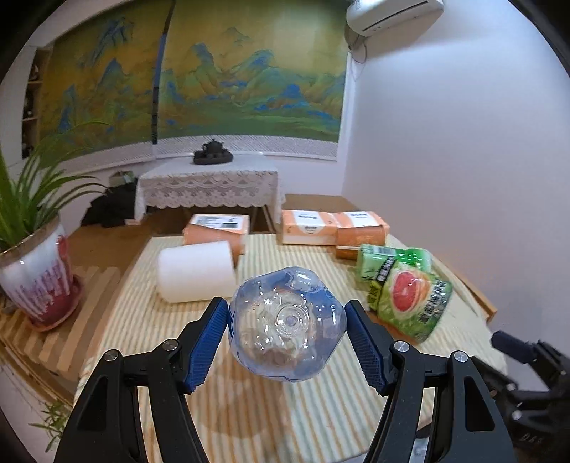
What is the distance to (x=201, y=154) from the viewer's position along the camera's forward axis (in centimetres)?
114.5

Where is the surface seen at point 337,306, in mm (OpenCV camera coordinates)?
(26, 32, 106)

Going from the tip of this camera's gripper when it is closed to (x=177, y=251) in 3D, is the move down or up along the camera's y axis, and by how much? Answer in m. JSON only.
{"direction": "up", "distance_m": 0.024}

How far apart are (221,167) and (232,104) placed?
0.75 m

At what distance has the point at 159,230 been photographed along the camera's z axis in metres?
1.11

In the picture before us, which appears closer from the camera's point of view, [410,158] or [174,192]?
[174,192]

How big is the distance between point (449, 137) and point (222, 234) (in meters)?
1.09

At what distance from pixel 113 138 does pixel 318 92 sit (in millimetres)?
1734

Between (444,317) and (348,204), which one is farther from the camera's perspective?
(348,204)

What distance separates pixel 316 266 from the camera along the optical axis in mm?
377

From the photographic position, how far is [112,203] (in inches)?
41.35

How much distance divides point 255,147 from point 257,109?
313mm

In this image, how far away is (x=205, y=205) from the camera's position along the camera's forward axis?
3.387 feet

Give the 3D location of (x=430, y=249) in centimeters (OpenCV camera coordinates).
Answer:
(75.2, 3.3, 96.1)

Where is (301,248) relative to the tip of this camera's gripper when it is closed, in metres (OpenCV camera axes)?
(0.030, -0.024, 0.297)

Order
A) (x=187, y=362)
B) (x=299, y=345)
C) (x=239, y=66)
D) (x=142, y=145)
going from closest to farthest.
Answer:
(x=187, y=362)
(x=299, y=345)
(x=239, y=66)
(x=142, y=145)

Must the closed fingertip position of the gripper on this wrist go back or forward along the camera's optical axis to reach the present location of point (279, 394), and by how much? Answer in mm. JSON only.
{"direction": "forward", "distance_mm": 44}

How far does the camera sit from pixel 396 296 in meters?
0.23

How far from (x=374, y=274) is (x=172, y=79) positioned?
1.84 metres

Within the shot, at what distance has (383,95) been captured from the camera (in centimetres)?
114.7

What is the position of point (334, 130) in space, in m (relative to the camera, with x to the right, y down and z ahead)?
(0.407, -0.939, 1.639)

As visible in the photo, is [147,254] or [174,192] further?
[174,192]

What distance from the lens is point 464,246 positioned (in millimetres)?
739

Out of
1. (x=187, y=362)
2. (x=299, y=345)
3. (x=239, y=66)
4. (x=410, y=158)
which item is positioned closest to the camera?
(x=187, y=362)

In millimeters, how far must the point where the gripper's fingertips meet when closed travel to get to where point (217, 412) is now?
137

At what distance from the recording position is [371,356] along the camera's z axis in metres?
0.08

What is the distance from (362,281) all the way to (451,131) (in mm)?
965
